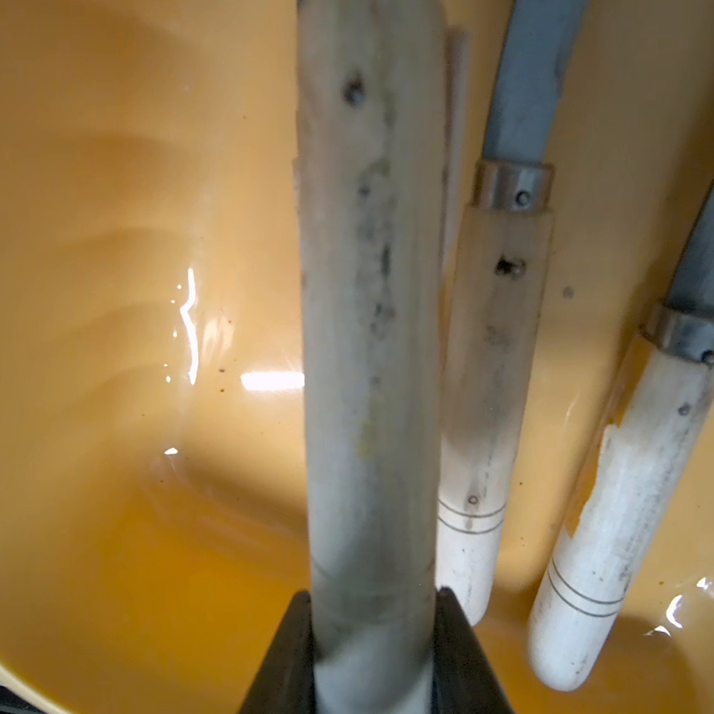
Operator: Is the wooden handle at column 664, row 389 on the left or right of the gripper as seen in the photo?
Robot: Horizontally, the wooden handle at column 664, row 389 is offset from the gripper to the right.
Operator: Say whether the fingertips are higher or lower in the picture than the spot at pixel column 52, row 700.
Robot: The fingertips are higher in the picture.
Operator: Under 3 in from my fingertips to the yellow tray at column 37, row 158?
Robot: Nope.
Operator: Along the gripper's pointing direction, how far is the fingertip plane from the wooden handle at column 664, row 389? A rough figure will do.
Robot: To be level with the wooden handle at column 664, row 389, the gripper must still advance 3 cm.
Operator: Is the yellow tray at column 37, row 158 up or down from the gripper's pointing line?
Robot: To aim directly at the yellow tray at column 37, row 158, the end effector must shift, in its own frame, up.
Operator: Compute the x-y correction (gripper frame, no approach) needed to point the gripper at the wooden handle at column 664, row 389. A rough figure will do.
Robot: The sideways and vertical offset from the gripper's axis to the wooden handle at column 664, row 389 is 7 cm right and 4 cm up.
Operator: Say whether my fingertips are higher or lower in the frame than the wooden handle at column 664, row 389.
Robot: The fingertips are lower in the frame.
